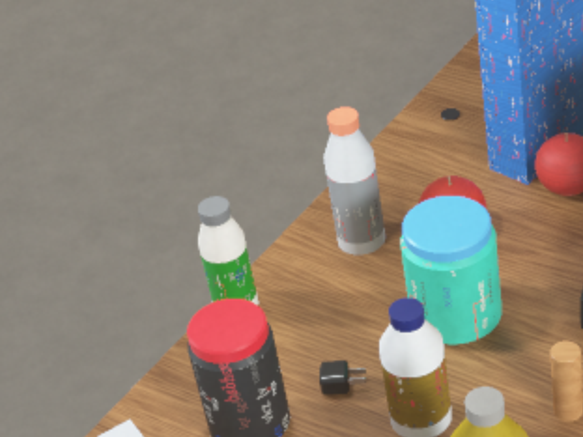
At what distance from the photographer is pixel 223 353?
4.281 ft

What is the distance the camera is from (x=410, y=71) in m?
2.912

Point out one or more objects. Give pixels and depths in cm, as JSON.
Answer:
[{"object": "plug", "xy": [339, 378], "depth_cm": 140.9}, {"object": "jar", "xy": [453, 266], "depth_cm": 138.4}]

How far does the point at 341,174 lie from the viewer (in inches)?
59.41

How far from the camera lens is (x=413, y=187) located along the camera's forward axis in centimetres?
164.5

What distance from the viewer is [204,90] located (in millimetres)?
2964
